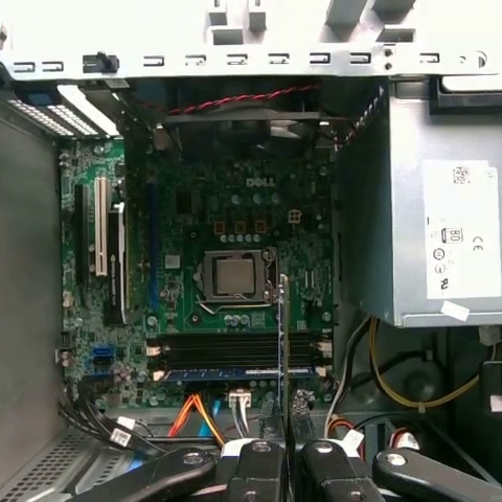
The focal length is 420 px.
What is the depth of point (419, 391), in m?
0.39
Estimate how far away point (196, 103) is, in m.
0.23
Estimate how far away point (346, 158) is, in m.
0.34
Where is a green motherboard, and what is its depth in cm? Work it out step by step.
Position in the image: (211, 232)
Endpoints: (63, 274), (333, 271)
Apparent size = √((333 - 63)² + (274 - 271)²) = 270 px
Physical size ≈ 24.3 cm
Distance from the camera = focal length × physical size / apparent size = 420 × 24.3 / 270 = 37.8 cm
